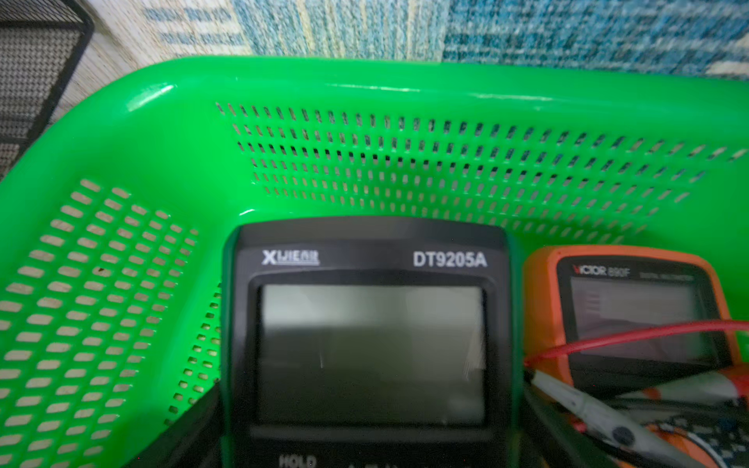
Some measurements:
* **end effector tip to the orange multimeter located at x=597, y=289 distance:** 11.1cm
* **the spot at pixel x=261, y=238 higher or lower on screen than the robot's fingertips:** higher
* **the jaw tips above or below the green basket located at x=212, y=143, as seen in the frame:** below
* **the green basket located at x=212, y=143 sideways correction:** left 9.8cm
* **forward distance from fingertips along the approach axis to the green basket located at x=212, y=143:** 10.3cm
